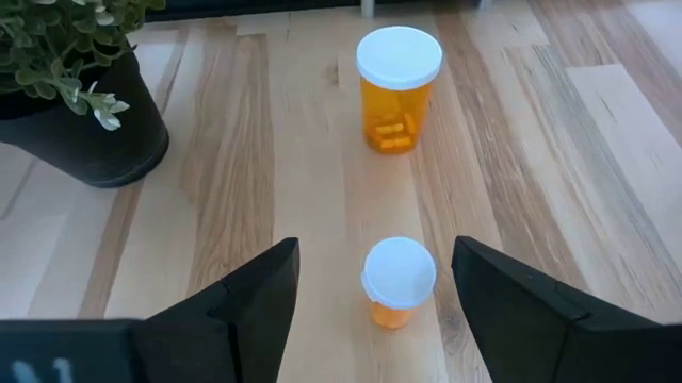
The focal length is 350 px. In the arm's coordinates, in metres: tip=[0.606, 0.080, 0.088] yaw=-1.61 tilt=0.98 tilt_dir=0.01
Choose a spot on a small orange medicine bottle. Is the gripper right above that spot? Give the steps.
Small orange medicine bottle: at (399, 49)
Spot straight below the gripper: (380, 278)
Gap right in the picture ~ 0.017 m
Gap up in the picture ~ 0.124 m
Picture right, in the arm's axes = (cos(yaw), sin(yaw)) = (cos(-1.61), sin(-1.61)) = (-0.039, -0.999)
Picture up, in the arm's axes = (-sin(yaw), cos(yaw)) = (0.999, -0.039)
Move = gap right * picture right + gap up * picture up = 0.017 * (-0.039, -0.999) + 0.124 * (0.999, -0.039) = (0.123, -0.022) m
New position = tip + move = (0.606, 0.080) + (0.123, -0.022) = (0.729, 0.058) m
Distance to move = sqrt(0.123**2 + (-0.022)**2) = 0.125 m
Lined up (within 0.02 m)? 0.125 >= 0.02, so no
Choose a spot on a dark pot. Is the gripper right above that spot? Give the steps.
Dark pot: at (108, 157)
Spot straight below the gripper: (380, 278)
Gap right in the picture ~ -0.157 m
Gap up in the picture ~ 0.088 m
Picture right, in the arm's axes = (cos(yaw), sin(yaw)) = (cos(-1.61), sin(-1.61)) = (-0.039, -0.999)
Picture up, in the arm's axes = (-sin(yaw), cos(yaw)) = (0.999, -0.039)
Move = gap right * picture right + gap up * picture up = -0.157 * (-0.039, -0.999) + 0.088 * (0.999, -0.039) = (0.094, 0.153) m
New position = tip + move = (0.606, 0.080) + (0.094, 0.153) = (0.700, 0.233) m
Distance to move = sqrt(0.094**2 + 0.153**2) = 0.180 m
Lined up (within 0.02 m)? 0.180 >= 0.02, so no
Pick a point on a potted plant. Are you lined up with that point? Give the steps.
Potted plant: at (79, 112)
Spot straight below the gripper: (380, 278)
Gap right in the picture ~ -0.111 m
Gap up in the picture ~ 0.054 m
Picture right, in the arm's axes = (cos(yaw), sin(yaw)) = (cos(-1.61), sin(-1.61)) = (-0.039, -0.999)
Picture up, in the arm's axes = (-sin(yaw), cos(yaw)) = (0.999, -0.039)
Move = gap right * picture right + gap up * picture up = -0.111 * (-0.039, -0.999) + 0.054 * (0.999, -0.039) = (0.058, 0.109) m
New position = tip + move = (0.606, 0.080) + (0.058, 0.109) = (0.664, 0.189) m
Distance to move = sqrt(0.058**2 + 0.109**2) = 0.123 m
Lined up (within 0.02 m)? 0.123 >= 0.02, so no
